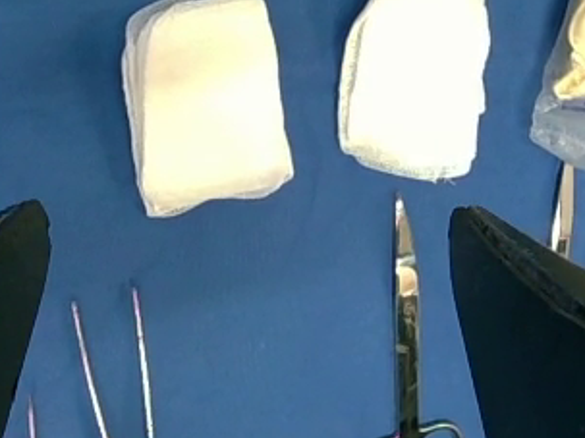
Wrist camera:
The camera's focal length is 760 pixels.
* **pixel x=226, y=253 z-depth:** 10.7 in
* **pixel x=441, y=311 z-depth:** 12.5 in
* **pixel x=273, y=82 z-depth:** 9.6 in
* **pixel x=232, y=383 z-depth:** 11.5 in
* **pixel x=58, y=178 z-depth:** 9.5 in
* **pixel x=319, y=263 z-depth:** 11.4 in
